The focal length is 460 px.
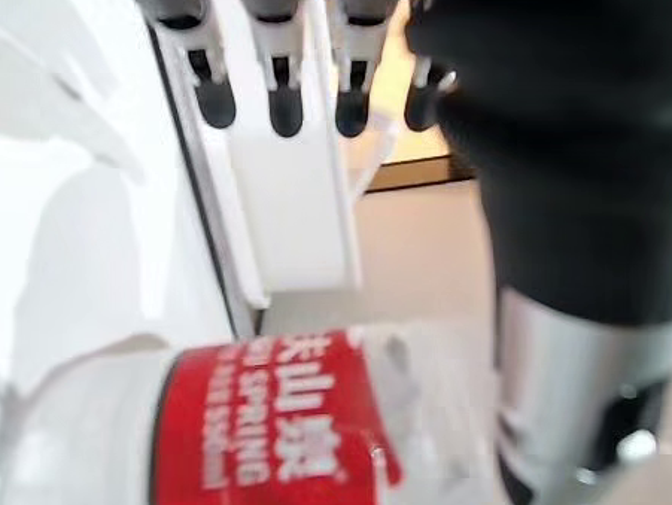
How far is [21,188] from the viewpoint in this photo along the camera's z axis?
0.380 ft

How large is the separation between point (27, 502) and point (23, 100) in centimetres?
9.5

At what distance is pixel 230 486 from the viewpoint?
0.087 m

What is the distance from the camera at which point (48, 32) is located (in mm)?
137

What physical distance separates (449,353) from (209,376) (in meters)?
0.053

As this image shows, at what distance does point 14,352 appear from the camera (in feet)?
0.346

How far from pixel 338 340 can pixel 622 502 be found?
86mm

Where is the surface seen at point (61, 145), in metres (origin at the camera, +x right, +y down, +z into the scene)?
(-0.079, -0.031, 0.137)

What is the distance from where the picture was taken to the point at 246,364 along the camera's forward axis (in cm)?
10.6

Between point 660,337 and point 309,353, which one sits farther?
point 309,353

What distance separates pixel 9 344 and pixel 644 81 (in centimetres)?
12.4

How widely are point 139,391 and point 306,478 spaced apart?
43 mm

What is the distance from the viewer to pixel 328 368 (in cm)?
10.1

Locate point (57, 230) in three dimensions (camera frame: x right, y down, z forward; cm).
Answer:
(-7.6, -0.6, 12.8)

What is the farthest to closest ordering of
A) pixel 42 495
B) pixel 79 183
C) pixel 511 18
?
pixel 79 183 > pixel 42 495 > pixel 511 18

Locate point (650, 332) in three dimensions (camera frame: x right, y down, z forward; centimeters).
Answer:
(4.1, 1.0, 6.0)

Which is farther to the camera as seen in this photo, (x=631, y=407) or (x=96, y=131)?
(x=96, y=131)

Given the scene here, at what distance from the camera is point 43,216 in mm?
123

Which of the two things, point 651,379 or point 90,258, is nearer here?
point 651,379

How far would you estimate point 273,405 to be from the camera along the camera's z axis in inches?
3.77

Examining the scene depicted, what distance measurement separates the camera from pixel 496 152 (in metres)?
0.056

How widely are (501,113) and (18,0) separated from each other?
0.437ft

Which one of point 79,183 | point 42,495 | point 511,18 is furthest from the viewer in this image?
point 79,183
